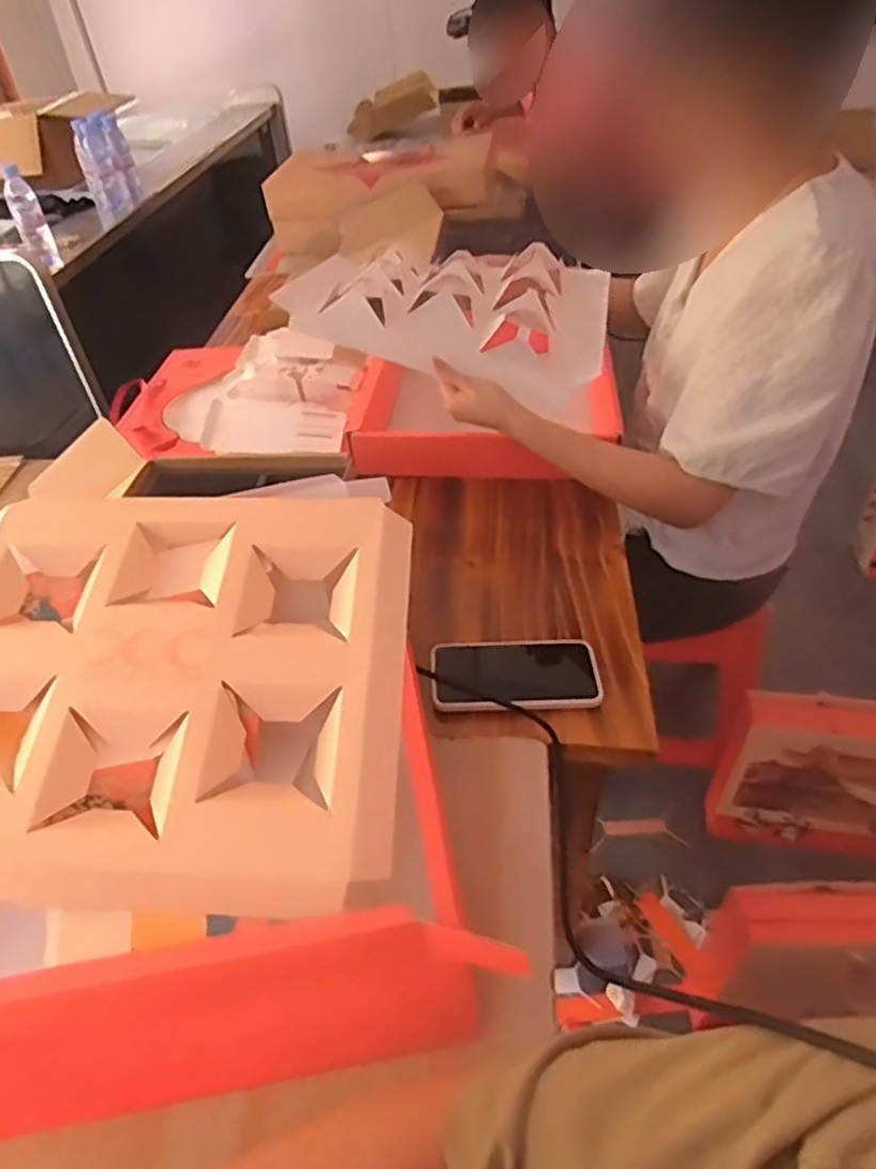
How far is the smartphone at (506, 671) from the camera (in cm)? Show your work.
Edge pixels: (432, 687), (601, 682)
Physical span across the view ≈ 16.0 cm
Span in the image = √((601 - 432)² + (687 - 682)²) = 169 px
Focal length ≈ 710 px
Distance from the camera = focal length · physical span / span in the image = 710 · 16.0 / 169 = 67.2 cm
